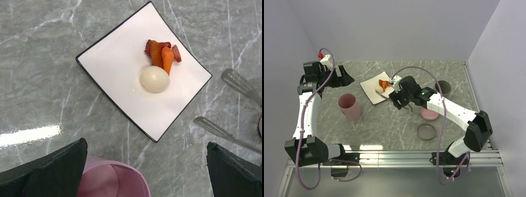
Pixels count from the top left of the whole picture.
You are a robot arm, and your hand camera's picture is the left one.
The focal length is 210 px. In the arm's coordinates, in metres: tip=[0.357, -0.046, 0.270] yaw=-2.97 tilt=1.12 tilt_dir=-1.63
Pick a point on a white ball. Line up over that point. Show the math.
White ball: at (155, 79)
Spot straight below the gripper: (92, 153)
Offset right in the image ≈ 0.103 m
Offset up in the image ≈ 0.144 m
Image right, in the arm's axes = (cos(yaw), sin(yaw)) = (cos(-2.97), sin(-2.97)) = (-0.985, -0.171)
Image up, in the arm's axes = (-sin(yaw), cos(yaw)) = (0.171, -0.985)
Move = offset right × image right + offset up × image up = 0.103 × (-0.985, -0.171) + 0.144 × (0.171, -0.985) = (-0.077, -0.159) m
Goal = tip + move = (0.357, -0.046) + (-0.077, -0.159) = (0.280, -0.205) m
Length of the move = √((-0.077)² + (-0.159)²) = 0.177 m
Lined up already (within 0.02 m)? 0.177 ≥ 0.02, so no
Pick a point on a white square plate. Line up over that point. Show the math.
White square plate: at (117, 60)
Spot straight below the gripper: (92, 153)
Offset right in the image ≈ 0.034 m
Offset up in the image ≈ 0.179 m
Image right, in the arm's axes = (cos(yaw), sin(yaw)) = (cos(-2.97), sin(-2.97)) = (-0.985, -0.171)
Image up, in the arm's axes = (-sin(yaw), cos(yaw)) = (0.171, -0.985)
Move = offset right × image right + offset up × image up = 0.034 × (-0.985, -0.171) + 0.179 × (0.171, -0.985) = (-0.003, -0.182) m
Goal = tip + move = (0.357, -0.046) + (-0.003, -0.182) = (0.354, -0.228) m
Length of the move = √((-0.003)² + (-0.182)²) = 0.182 m
Lined up already (within 0.02 m)? 0.182 ≥ 0.02, so no
